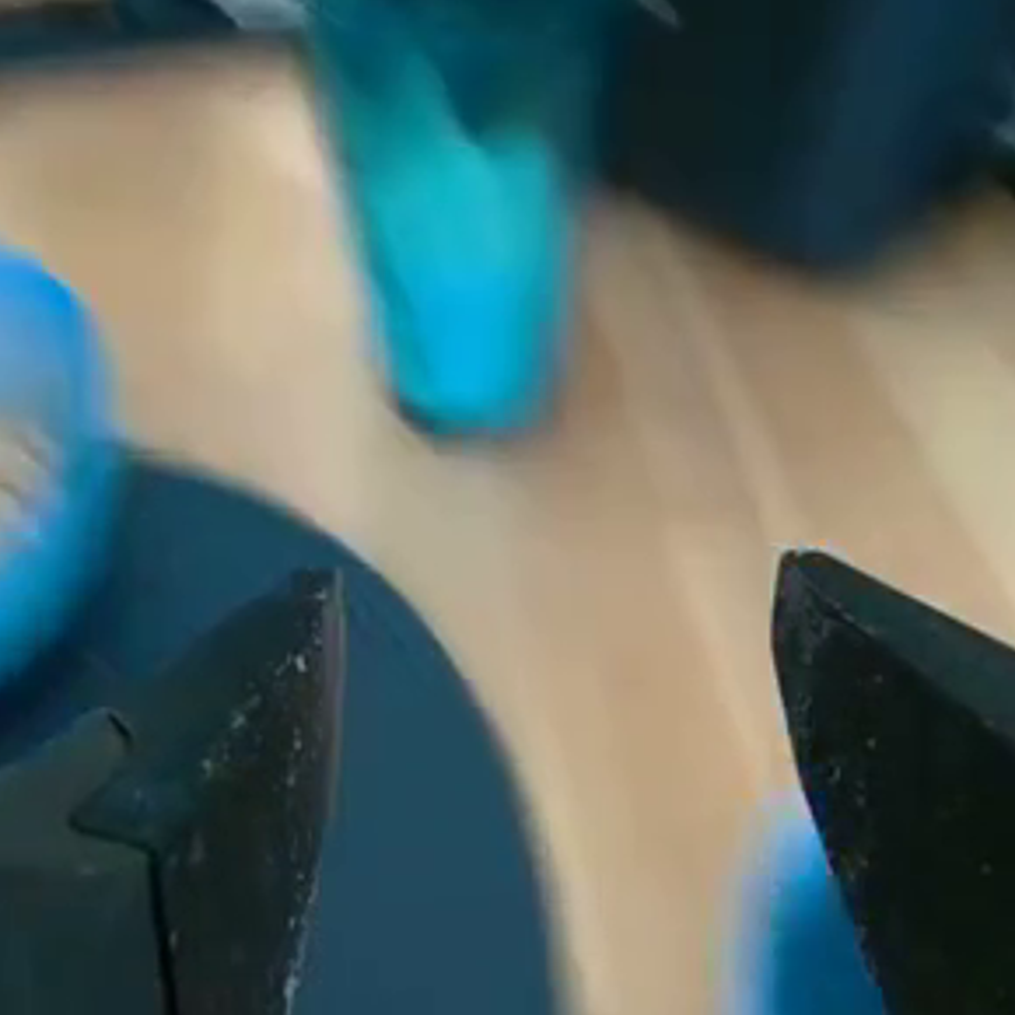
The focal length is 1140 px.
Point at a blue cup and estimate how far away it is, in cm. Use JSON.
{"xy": [453, 40], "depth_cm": 27.4}
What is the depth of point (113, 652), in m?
0.332
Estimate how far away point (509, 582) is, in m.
0.345
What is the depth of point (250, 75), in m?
0.578
